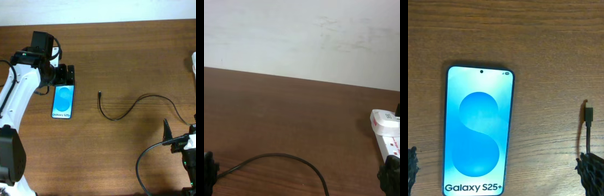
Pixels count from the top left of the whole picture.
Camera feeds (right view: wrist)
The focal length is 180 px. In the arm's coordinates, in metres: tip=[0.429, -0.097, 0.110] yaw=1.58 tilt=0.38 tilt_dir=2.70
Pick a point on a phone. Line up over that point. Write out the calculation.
Phone: pixel (479, 130)
Where the gripper would land: (484, 116)
Error right in the image ≈ -0.006 m
Error up in the image ≈ -0.017 m
Image right, in the arm's axes = (cos(yaw), sin(yaw)) = (cos(1.58), sin(1.58)) = (-0.009, 1.000)
Image up, in the arm's axes = (-sin(yaw), cos(yaw)) = (-1.000, -0.009)
Move = error right × image right + error up × image up = -0.006 × (-0.009, 1.000) + (-0.017) × (-1.000, -0.009) = (0.017, -0.006) m
Target = tip + move = (0.429, -0.097) + (0.017, -0.006) = (0.446, -0.103) m
Length of the move = √(0.017² + (-0.006)²) = 0.018 m
Lined up to begin with (within 0.02 m)? 0.018 < 0.02, so yes
